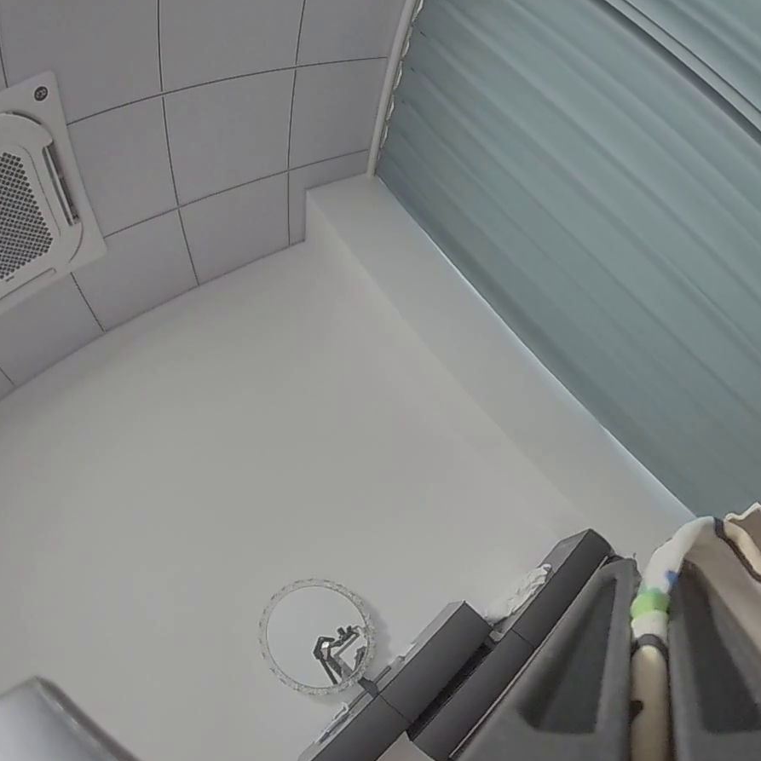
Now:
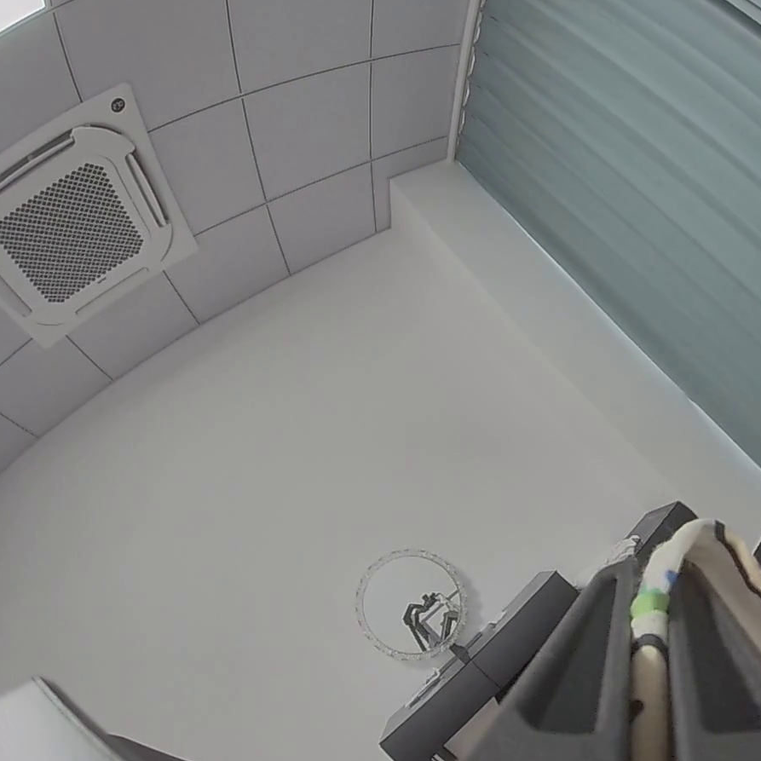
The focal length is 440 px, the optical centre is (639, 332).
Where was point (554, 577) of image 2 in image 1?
[462, 607]
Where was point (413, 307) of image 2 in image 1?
[323, 325]
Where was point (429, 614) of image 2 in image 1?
[343, 648]
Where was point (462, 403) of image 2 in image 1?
[369, 427]
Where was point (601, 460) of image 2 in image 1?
[512, 487]
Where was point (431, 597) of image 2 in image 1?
[347, 630]
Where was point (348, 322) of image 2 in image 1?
[255, 338]
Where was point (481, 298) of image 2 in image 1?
[393, 319]
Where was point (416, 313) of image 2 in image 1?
[325, 331]
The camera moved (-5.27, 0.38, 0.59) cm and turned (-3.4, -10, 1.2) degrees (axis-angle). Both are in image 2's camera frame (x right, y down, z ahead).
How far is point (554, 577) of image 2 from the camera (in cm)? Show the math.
Match in image 1: (462, 607)
Lens distortion: too large to triangulate
Depth by eye ≈ 165.6 cm
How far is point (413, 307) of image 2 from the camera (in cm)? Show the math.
Match in image 1: (323, 325)
Lens distortion: too large to triangulate
Depth by eye ≈ 236.9 cm
